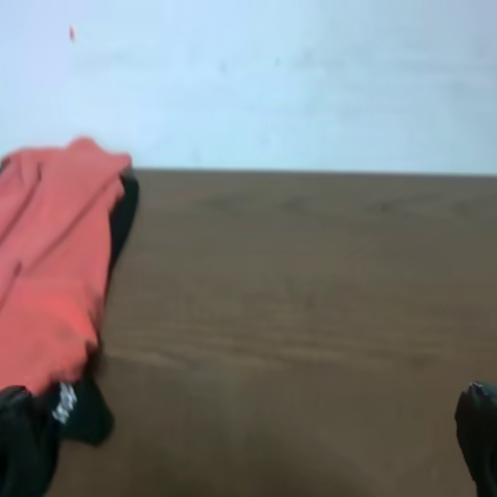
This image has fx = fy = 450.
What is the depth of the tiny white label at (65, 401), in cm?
25.1
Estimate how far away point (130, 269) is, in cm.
41.2
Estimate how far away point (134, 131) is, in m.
0.583
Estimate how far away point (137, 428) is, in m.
0.272
